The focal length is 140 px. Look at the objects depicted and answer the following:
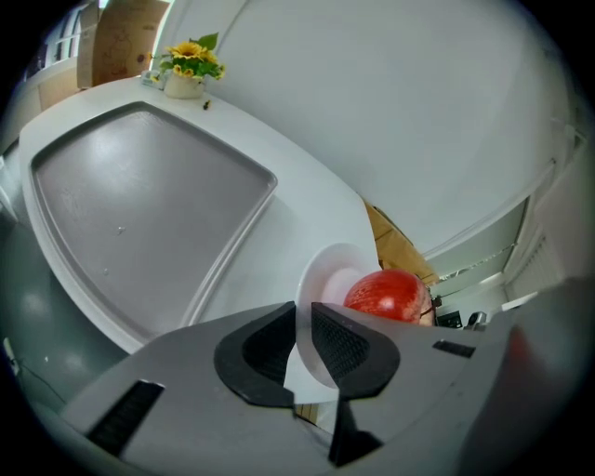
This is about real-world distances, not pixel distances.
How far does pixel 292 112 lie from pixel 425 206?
2.981 ft

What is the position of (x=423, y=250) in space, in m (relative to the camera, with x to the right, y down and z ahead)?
(1.134, 0.131, 1.041)

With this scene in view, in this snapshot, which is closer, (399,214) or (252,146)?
(252,146)

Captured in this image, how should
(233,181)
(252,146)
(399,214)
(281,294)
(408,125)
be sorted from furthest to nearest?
(399,214), (408,125), (252,146), (233,181), (281,294)

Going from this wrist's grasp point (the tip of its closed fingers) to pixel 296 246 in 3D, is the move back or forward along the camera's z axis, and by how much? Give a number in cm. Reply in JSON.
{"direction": "forward", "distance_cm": 10.7}

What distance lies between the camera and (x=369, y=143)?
505 millimetres

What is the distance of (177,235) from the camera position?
0.118 m

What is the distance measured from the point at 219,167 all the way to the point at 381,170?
0.689 m

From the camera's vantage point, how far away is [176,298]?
9.3 cm

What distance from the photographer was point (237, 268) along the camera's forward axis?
0.493 feet

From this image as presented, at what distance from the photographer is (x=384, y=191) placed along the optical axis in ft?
2.198

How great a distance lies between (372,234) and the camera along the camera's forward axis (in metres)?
0.415

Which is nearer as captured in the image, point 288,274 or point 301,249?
point 288,274

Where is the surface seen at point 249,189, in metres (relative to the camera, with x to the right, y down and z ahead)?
(-0.076, -0.072, 0.200)

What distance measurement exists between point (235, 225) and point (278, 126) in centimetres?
55.6

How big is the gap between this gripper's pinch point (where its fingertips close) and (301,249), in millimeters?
115

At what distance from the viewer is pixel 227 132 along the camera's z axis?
10.49 inches

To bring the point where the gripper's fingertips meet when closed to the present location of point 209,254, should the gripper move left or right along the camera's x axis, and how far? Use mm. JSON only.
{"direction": "left", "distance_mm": 102}

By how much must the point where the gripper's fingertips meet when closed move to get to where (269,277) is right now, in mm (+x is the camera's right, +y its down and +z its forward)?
(-46, -2, 58)

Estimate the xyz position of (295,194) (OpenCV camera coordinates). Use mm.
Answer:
(-10, -87, 285)

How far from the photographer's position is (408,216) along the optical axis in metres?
0.777

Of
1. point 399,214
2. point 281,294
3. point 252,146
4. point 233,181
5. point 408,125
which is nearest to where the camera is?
point 281,294

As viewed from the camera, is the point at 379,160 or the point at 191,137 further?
the point at 379,160

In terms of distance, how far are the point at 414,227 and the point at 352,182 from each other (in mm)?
615

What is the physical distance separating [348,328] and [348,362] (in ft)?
0.070

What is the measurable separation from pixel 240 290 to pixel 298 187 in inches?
9.74

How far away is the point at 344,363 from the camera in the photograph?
2.38 inches
